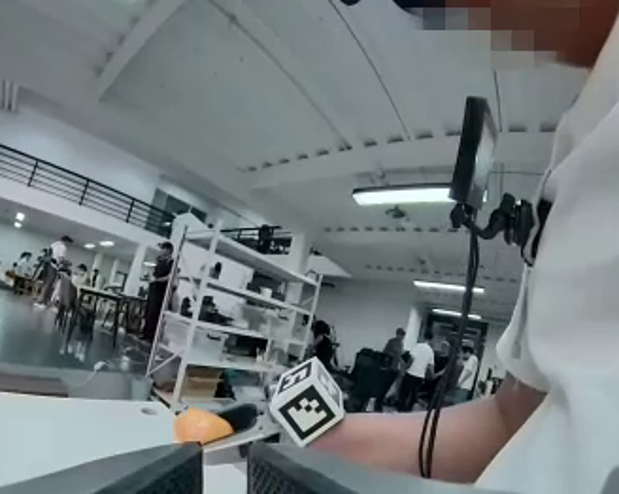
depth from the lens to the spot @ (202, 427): Looks like 0.31 m.
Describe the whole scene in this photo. A tilted view shows a large indoor workspace with a white ceiling, lit light fixtures, metal shelving and several people in the background. A person in a white shirt stands close by on the right, with a screen mounted in front of them and a cube with black-and-white markers near their arm. A white surface with a rounded orange object on it is in the lower left, and dark gripper jaws show along the bottom edge.
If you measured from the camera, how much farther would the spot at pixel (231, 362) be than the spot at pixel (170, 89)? It's 0.54 m farther away.
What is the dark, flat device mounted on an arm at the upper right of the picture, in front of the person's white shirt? A small screen
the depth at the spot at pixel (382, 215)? It's 4.17 m away.
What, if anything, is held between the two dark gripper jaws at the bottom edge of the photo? Nothing
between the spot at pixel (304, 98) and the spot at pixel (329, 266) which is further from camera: That would be the spot at pixel (329, 266).
